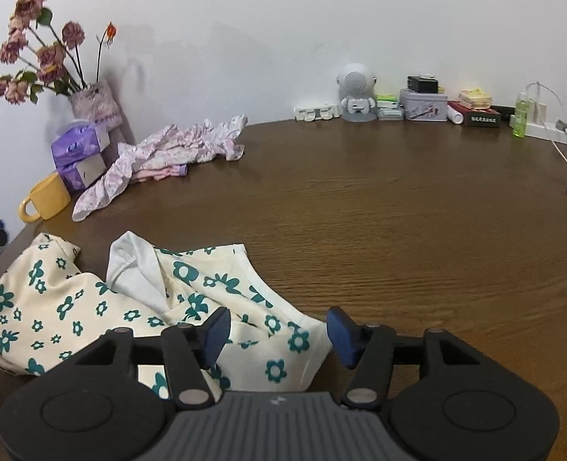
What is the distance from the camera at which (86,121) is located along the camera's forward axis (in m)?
0.546

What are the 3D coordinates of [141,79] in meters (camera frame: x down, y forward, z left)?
(-0.419, 0.645, 0.386)

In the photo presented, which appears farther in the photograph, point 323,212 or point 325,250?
point 323,212

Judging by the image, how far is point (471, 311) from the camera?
196 millimetres

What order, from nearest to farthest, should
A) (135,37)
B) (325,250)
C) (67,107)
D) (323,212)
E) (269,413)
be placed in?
(269,413) < (325,250) < (323,212) < (135,37) < (67,107)

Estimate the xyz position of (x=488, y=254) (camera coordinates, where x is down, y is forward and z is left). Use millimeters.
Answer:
(21, 239, -209)

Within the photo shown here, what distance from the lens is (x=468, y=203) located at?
30.8 centimetres

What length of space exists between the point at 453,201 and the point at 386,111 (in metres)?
0.348

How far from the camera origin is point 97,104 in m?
0.589

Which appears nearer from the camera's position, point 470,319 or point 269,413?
point 269,413

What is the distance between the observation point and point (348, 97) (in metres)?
0.598

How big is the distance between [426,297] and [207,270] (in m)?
0.204

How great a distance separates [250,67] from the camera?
61.9cm

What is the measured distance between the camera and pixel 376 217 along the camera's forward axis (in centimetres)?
31.5

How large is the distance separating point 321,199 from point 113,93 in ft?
2.376

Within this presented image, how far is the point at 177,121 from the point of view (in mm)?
719

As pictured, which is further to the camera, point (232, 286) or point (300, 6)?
point (300, 6)

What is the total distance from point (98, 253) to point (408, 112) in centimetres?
65.6

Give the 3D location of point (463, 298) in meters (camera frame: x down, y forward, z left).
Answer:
(0.057, 0.208, -0.156)

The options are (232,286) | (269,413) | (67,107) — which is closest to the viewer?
(269,413)

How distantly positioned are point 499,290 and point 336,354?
0.165m

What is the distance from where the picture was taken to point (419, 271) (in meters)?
0.242

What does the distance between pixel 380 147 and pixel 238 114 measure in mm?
396
